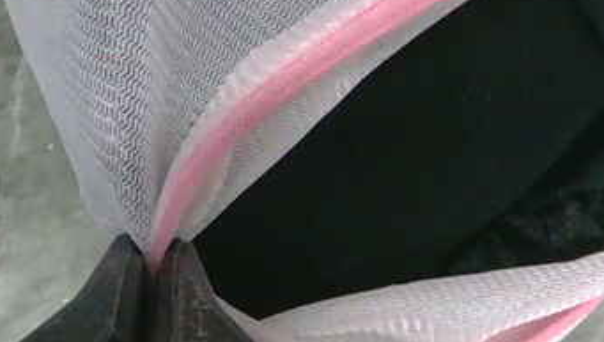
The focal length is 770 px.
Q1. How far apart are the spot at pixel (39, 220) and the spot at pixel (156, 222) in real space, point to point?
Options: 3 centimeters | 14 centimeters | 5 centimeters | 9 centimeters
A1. 9 centimeters

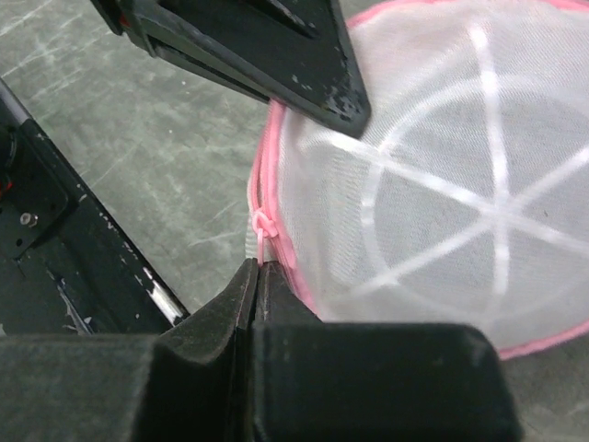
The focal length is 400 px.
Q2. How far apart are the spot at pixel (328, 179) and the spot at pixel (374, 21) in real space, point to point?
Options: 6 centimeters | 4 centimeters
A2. 6 centimeters

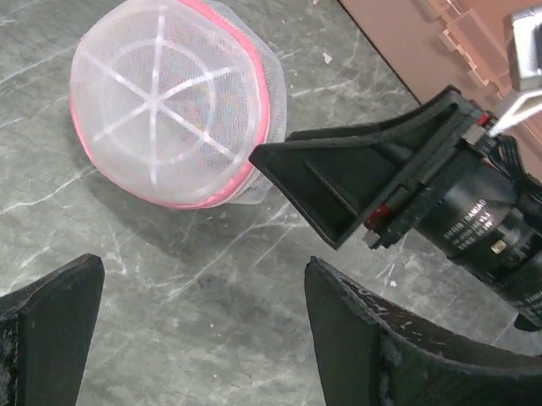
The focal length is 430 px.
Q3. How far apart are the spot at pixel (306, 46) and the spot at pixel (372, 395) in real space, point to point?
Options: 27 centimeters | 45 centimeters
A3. 45 centimeters

